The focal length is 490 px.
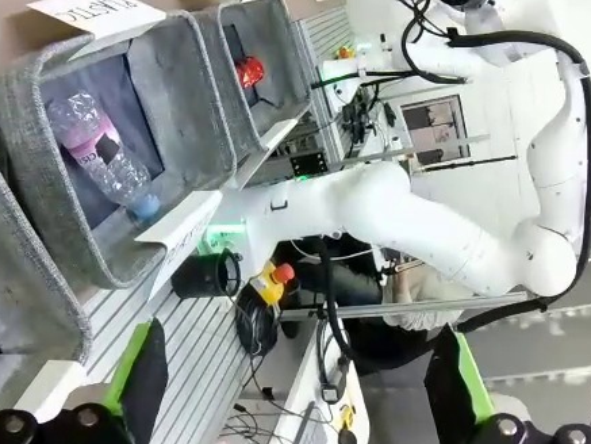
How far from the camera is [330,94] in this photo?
190.2 centimetres

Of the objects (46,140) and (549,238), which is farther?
(549,238)

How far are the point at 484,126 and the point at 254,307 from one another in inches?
103.63

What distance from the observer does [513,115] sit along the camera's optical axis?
3.068 metres

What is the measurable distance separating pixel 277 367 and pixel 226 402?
28.2 centimetres

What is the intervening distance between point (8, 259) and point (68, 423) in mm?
297

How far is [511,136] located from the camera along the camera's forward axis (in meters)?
3.136

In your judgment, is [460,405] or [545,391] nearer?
[460,405]

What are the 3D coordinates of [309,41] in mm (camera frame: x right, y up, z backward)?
(59, 710, -1844)

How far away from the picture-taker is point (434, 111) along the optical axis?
8.412 ft

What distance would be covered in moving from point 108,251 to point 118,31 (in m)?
0.229

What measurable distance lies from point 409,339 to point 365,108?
4.264ft

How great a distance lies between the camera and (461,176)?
11.313ft

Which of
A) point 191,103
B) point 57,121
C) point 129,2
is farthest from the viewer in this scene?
point 191,103

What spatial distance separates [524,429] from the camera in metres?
0.093

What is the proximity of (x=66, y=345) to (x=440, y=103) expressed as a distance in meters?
2.509

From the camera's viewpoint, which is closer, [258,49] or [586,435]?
[586,435]

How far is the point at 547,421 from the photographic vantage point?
2.447 metres

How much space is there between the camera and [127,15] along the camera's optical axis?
0.456 metres

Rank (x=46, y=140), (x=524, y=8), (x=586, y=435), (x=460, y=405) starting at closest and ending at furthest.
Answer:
(x=586, y=435)
(x=460, y=405)
(x=46, y=140)
(x=524, y=8)

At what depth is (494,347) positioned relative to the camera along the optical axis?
3066 millimetres

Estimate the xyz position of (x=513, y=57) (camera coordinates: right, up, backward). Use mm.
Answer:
(366, 271, -733)

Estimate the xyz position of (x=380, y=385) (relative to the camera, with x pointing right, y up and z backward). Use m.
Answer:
(0.568, -1.065, -3.070)
